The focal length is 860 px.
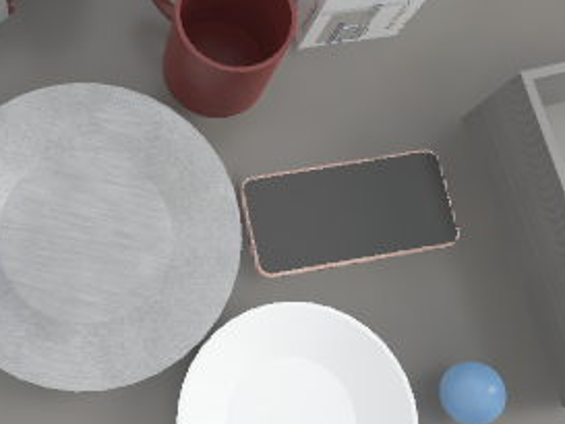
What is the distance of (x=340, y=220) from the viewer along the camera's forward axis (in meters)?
0.589

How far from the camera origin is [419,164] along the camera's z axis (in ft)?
2.006

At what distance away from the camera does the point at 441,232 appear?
0.603 m

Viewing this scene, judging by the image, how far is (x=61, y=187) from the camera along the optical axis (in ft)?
1.817

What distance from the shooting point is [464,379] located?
555 mm

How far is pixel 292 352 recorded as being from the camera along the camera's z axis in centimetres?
56.3

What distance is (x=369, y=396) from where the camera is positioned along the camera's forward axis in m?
0.564
